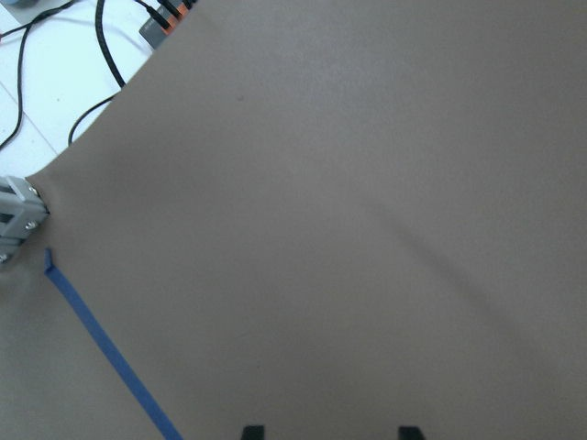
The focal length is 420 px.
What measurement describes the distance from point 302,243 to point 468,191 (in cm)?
10.6

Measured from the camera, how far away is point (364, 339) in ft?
0.841

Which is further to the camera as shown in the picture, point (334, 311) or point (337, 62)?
point (337, 62)

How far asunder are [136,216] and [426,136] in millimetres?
208

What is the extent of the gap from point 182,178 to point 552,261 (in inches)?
9.41

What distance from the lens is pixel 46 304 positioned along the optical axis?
0.318m

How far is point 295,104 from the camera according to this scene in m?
0.288

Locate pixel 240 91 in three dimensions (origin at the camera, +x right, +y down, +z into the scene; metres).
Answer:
(-0.038, -0.090, 0.300)

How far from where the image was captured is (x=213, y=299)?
285 mm

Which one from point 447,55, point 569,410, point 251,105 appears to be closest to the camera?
point 569,410

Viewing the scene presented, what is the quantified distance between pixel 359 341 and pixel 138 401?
6.20 inches

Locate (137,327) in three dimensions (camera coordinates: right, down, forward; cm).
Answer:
(-11.0, 7.6, 29.7)

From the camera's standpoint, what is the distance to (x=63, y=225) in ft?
1.055

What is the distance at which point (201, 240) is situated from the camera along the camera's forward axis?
29.3 cm

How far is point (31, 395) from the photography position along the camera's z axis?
12.27 inches

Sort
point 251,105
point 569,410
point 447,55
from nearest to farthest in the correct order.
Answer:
point 569,410, point 447,55, point 251,105

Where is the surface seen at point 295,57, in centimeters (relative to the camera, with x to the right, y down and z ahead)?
(0.1, -11.1, 29.2)

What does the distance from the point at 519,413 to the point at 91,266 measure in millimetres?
293

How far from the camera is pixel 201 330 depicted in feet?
0.932

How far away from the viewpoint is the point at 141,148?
1.031ft

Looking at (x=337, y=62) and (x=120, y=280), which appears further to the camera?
(x=120, y=280)

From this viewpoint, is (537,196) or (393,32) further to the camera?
(393,32)

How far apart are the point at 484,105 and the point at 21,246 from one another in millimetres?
346
